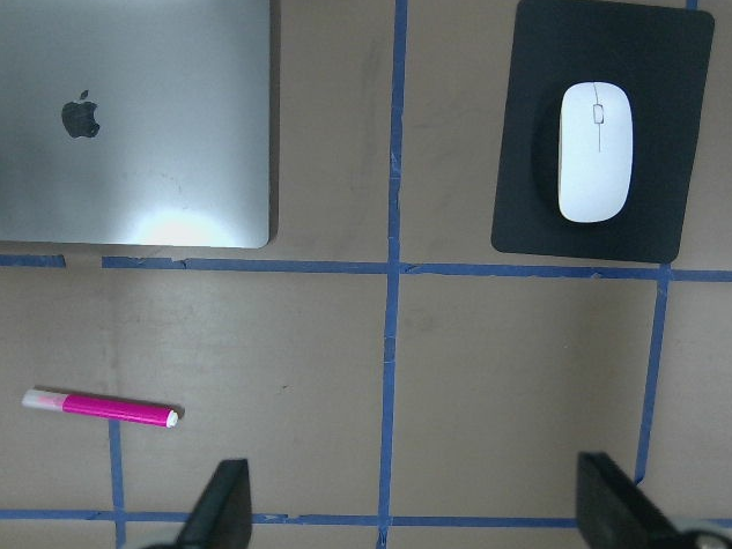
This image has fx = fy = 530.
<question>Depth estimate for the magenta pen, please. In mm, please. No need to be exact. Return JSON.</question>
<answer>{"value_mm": 475}</answer>
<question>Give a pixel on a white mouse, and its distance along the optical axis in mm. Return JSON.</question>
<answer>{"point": [596, 151], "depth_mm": 420}</answer>
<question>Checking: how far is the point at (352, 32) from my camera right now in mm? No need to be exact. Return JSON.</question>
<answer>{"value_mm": 431}</answer>
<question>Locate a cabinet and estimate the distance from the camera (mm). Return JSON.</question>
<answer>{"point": null, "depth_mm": null}</answer>
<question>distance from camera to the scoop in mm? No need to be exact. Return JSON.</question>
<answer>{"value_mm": null}</answer>
